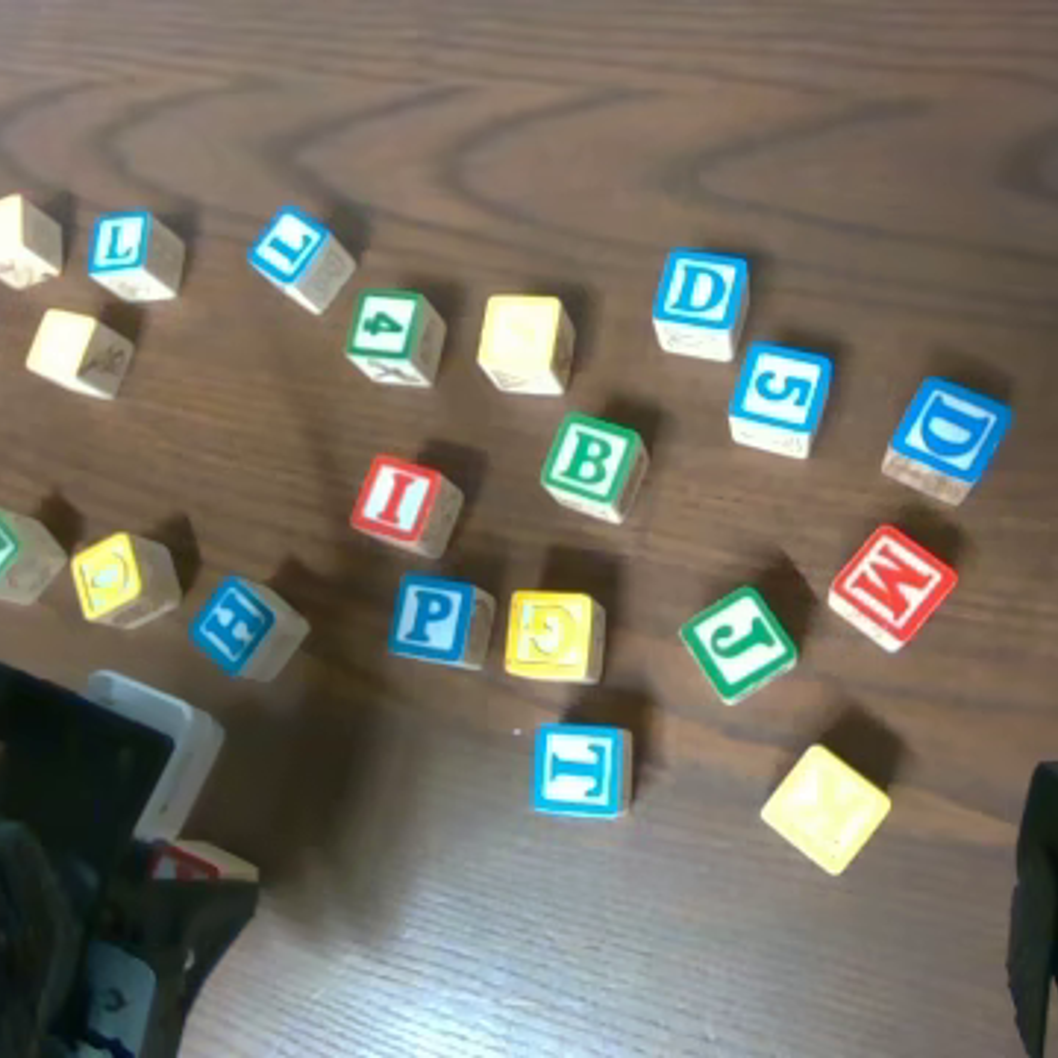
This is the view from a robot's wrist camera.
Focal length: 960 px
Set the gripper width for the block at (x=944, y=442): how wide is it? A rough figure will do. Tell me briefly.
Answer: That'd be about 31 millimeters.
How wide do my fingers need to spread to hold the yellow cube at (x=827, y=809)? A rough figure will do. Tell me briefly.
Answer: That'd be about 29 millimeters.
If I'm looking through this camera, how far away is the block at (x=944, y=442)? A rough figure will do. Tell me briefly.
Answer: Maybe 321 millimeters.
